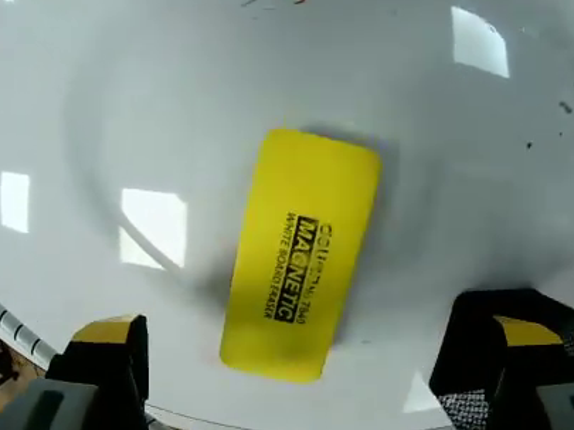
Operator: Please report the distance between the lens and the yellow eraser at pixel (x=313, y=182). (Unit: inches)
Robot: About 4.6 in.
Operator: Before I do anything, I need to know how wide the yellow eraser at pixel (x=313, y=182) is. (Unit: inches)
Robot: About 1.8 in.
